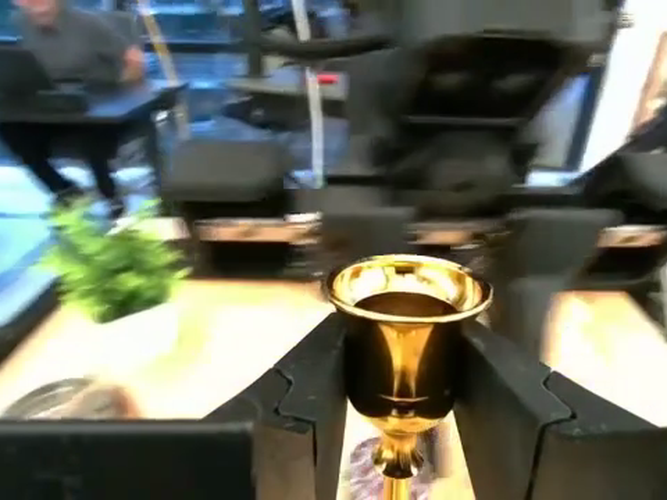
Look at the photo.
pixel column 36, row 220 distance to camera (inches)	112
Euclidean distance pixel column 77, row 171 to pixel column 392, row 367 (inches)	117
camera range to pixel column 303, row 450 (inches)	2
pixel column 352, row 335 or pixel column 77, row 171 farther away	pixel column 77, row 171
